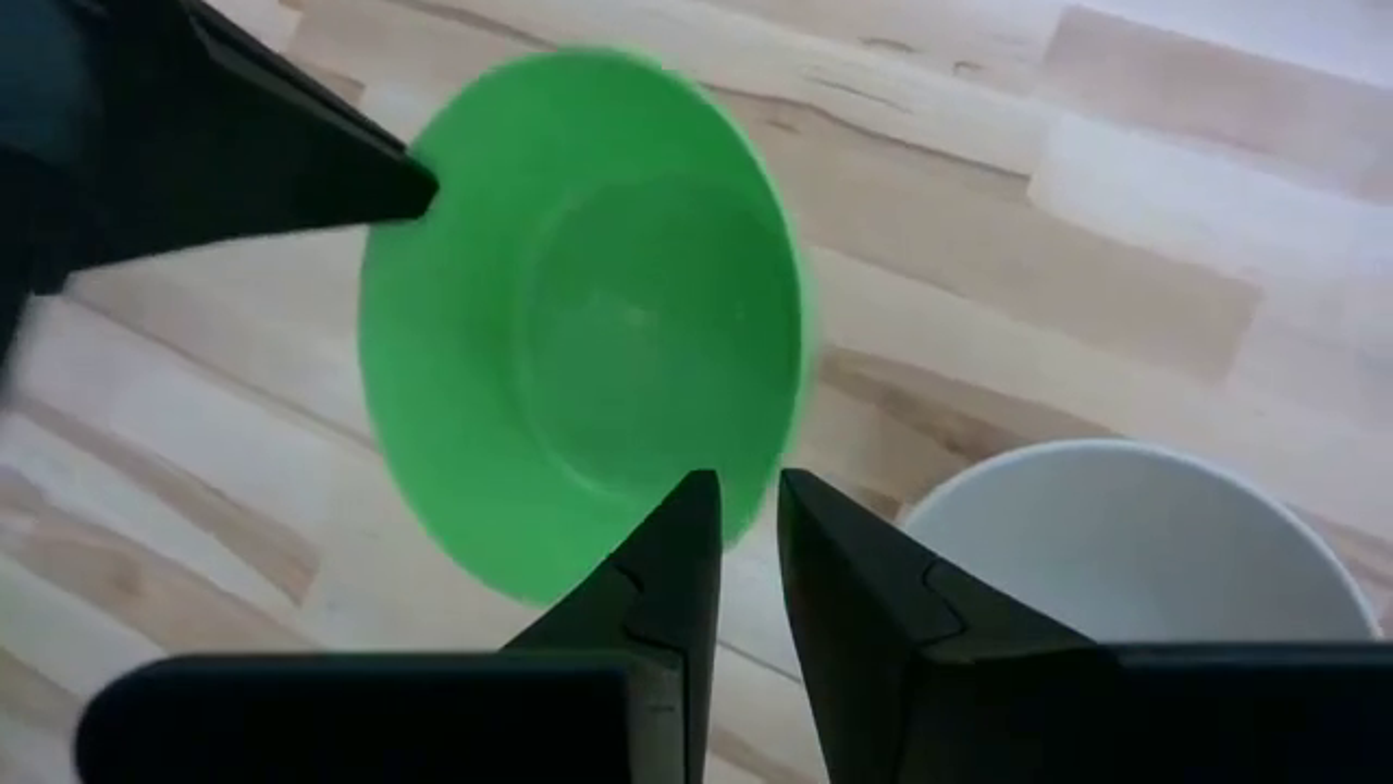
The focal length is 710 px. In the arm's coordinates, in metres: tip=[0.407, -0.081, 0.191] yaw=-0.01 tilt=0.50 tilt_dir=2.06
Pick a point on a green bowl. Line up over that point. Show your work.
Green bowl: pixel (582, 345)
Spot straight below the gripper: (836, 469)
Error right in the picture ≈ -0.061 m
Error up in the picture ≈ 0.037 m
Picture right, in the arm's axes = (cos(yaw), sin(yaw)) = (cos(-0.01), sin(-0.01)) = (1.000, -0.010)
Picture up, in the arm's axes = (-sin(yaw), cos(yaw)) = (0.010, 1.000)
Move = error right × picture right + error up × picture up = -0.061 × (1.000, -0.010) + 0.037 × (0.010, 1.000) = (-0.061, 0.038) m
Target = tip + move = (0.407, -0.081) + (-0.061, 0.038) = (0.346, -0.043) m
Distance to move = √((-0.061)² + 0.038²) = 0.072 m
Lined up already (within 0.02 m)? 0.072 ≥ 0.02, so no
